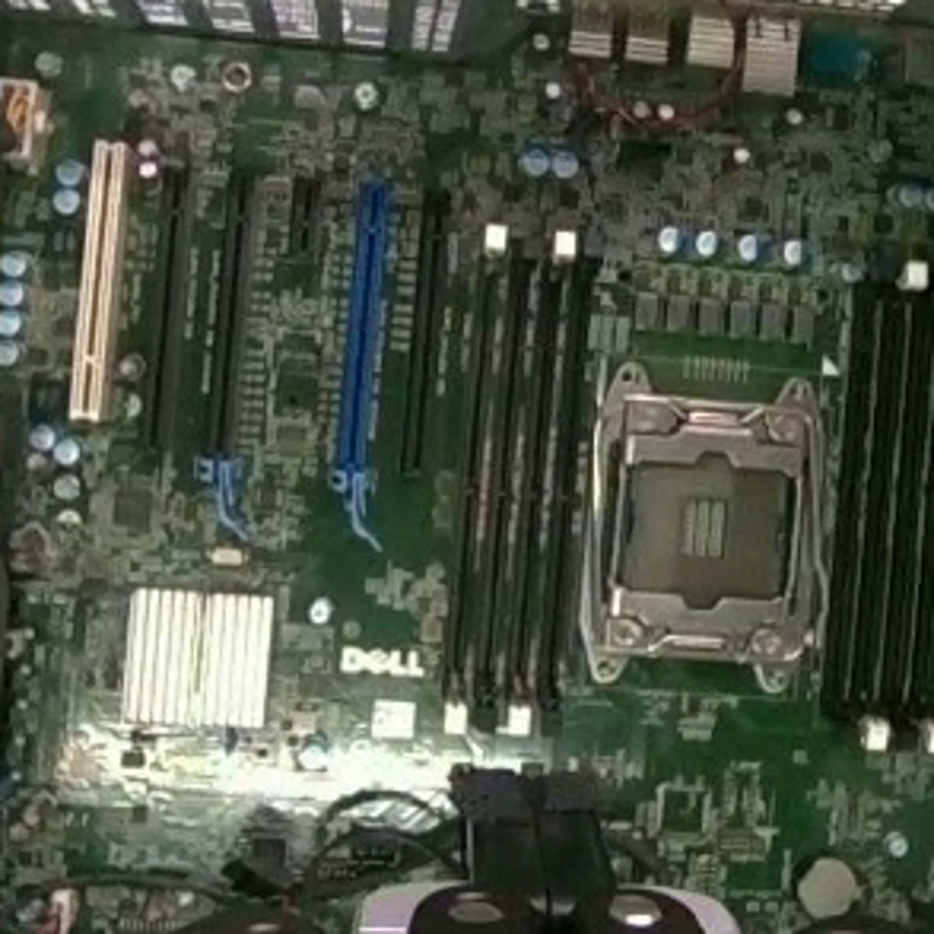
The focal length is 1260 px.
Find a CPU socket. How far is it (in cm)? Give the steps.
Location: (703, 487)
Opposite edges: (698, 658), (712, 401)
Size in pixels = √((712 - 698)² + (658 - 401)²) = 257 px
Physical size ≈ 8.3 cm
Depth = focal length · physical size / size in pixels = 1260 · 8.3 / 257 = 40.7 cm
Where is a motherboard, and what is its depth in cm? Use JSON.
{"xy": [455, 417], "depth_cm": 40.2}
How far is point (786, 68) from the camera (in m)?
0.382
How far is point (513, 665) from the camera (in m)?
0.400
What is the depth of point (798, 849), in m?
0.410
